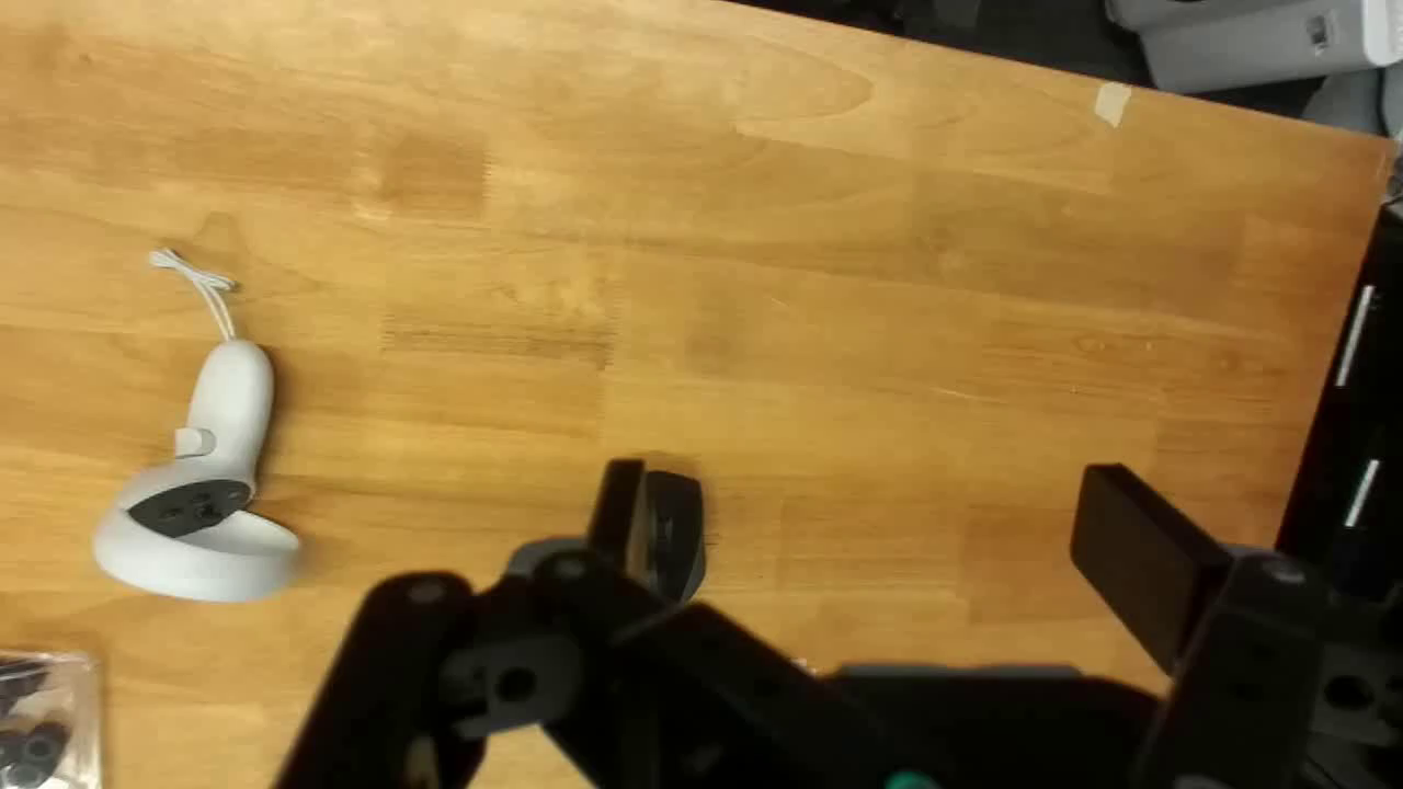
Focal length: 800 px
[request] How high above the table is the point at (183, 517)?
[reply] 3.6 cm
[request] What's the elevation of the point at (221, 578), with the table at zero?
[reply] 6.9 cm
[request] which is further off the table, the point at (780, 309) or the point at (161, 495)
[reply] the point at (161, 495)
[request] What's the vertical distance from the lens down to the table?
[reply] 49.7 cm
